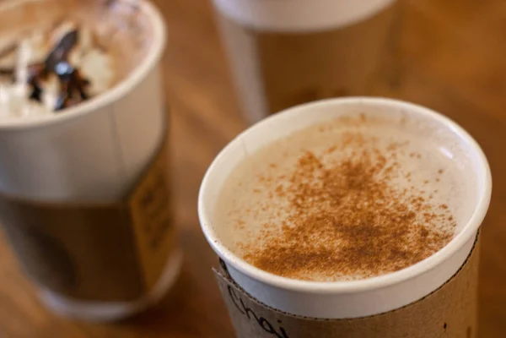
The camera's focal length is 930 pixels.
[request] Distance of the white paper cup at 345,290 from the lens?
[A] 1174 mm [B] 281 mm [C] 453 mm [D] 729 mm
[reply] [B]
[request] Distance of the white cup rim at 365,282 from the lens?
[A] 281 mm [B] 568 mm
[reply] [A]
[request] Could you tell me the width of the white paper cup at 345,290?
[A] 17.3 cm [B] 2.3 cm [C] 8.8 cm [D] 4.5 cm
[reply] [C]
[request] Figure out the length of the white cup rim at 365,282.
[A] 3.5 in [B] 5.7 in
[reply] [A]
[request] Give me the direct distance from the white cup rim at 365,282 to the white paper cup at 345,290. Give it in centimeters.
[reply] 0.7 cm.
